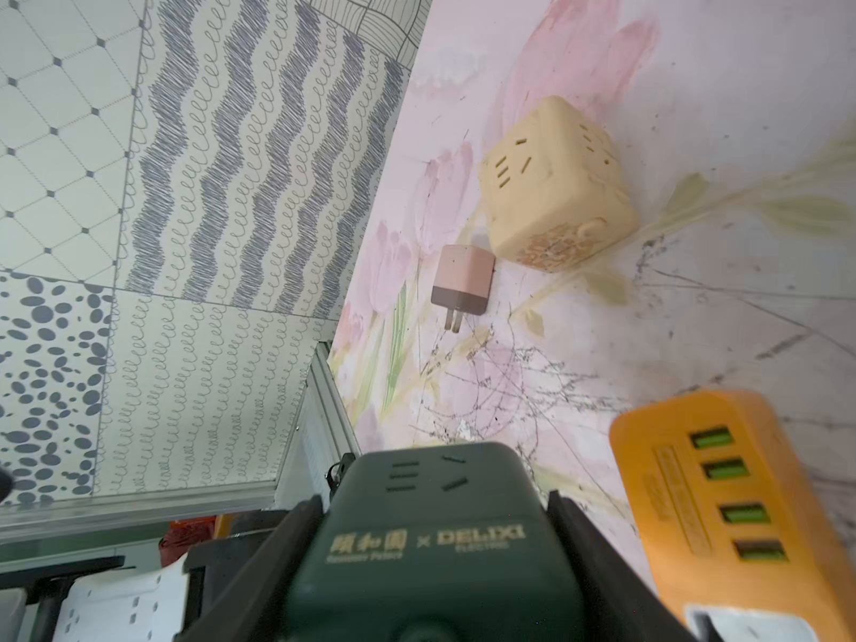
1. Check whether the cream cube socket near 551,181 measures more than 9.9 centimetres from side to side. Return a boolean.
false
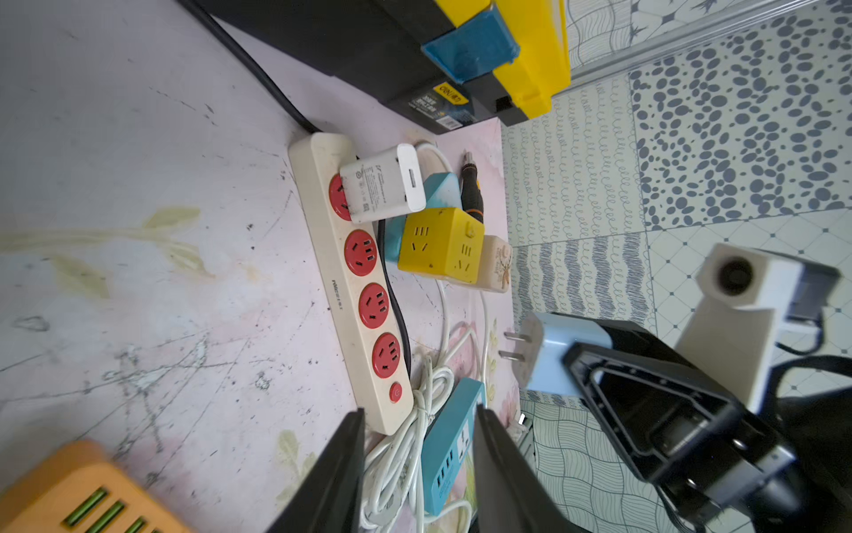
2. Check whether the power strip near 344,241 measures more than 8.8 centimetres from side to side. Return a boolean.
false
